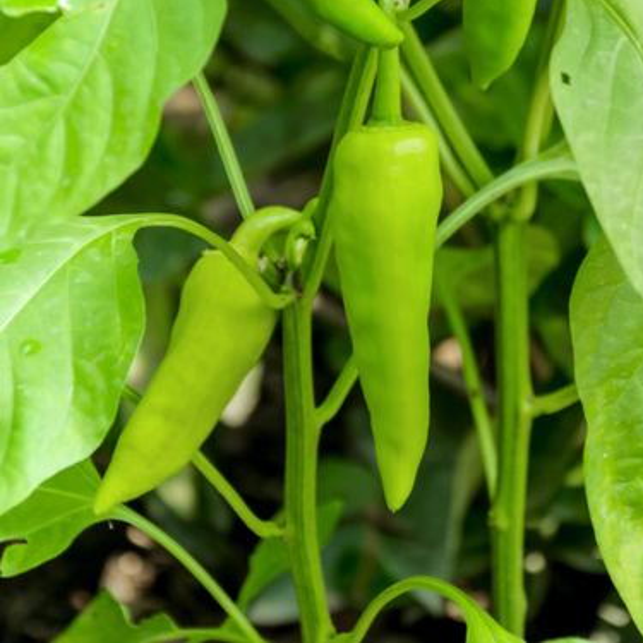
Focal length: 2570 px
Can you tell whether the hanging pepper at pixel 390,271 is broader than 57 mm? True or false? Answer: false
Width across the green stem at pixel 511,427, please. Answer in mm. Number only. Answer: 11
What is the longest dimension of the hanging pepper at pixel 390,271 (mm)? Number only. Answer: 133
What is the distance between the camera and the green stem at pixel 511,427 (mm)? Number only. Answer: 874
